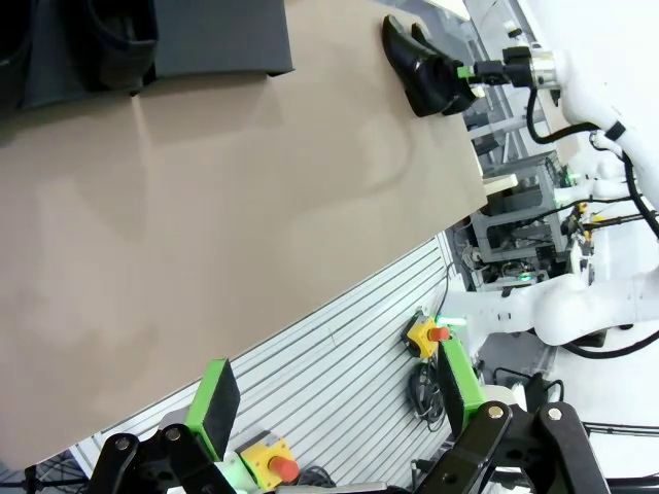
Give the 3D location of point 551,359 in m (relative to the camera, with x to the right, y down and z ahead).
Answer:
(2.118, 1.026, 3.061)

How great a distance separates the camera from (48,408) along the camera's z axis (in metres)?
0.290

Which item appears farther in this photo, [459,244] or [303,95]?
[459,244]

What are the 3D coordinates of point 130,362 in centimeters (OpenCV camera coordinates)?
(-22.4, 12.3, 36.5)

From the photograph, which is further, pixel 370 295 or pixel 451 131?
pixel 451 131

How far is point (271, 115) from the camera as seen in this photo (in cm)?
54.0

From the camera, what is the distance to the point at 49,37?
25.6 cm

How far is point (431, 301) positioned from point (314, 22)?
75.0 centimetres

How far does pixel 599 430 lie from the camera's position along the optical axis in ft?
7.066

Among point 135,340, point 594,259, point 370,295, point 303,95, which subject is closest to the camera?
point 135,340

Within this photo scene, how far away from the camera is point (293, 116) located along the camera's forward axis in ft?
1.869

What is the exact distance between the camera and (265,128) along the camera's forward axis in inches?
20.86

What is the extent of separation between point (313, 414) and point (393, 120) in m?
0.624

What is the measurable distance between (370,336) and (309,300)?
0.322 meters

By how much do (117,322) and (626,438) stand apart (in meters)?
3.274

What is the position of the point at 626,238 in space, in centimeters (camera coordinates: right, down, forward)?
(224.9, -11.1, 221.2)

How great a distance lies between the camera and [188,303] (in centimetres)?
42.6

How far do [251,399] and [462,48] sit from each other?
4139 mm

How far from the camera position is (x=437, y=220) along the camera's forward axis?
2.672 ft

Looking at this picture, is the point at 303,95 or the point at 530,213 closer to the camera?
the point at 303,95

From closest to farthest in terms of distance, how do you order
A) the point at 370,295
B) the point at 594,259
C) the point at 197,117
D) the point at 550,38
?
the point at 197,117, the point at 370,295, the point at 594,259, the point at 550,38

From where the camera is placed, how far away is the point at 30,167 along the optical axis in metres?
0.307

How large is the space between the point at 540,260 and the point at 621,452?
175.6 cm
